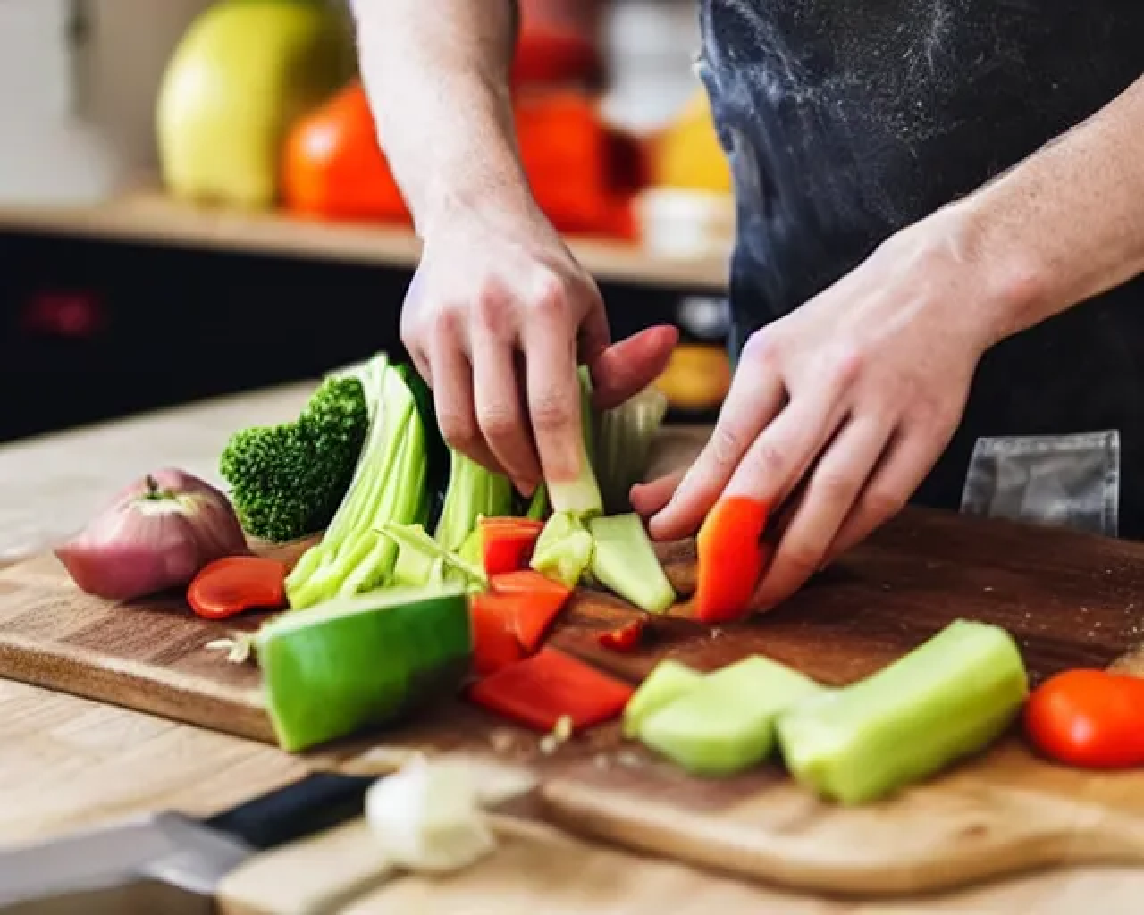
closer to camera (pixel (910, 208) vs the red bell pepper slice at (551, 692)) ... The red bell pepper slice at (551, 692)
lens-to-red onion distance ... 1.47 meters
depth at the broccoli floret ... 1.59 meters
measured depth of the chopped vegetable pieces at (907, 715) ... 1.26 meters
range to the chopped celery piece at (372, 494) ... 1.58 meters
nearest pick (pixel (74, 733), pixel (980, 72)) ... Pixel (74, 733)
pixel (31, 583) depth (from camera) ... 1.52 meters
